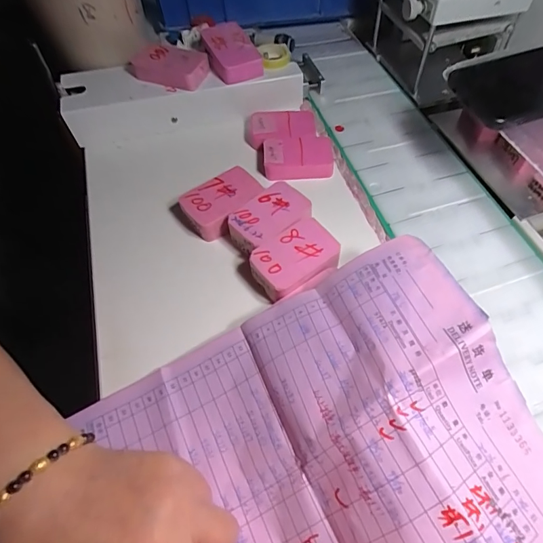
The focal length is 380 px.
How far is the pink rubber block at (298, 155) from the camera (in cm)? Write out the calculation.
Edges: (263, 159), (333, 156)
Physical size ≈ 7.5 cm
Apparent size = √((333 − 263)² + (159 − 156)²) = 70 px
Depth = focal length × physical size ÷ apparent size = 380 × 7.5 ÷ 70 = 40.7 cm
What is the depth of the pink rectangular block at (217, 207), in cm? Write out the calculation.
Edges: (191, 224), (256, 180)
Physical size ≈ 7.5 cm
Apparent size = √((256 − 191)² + (224 − 180)²) = 78 px
Depth = focal length × physical size ÷ apparent size = 380 × 7.5 ÷ 78 = 36.5 cm
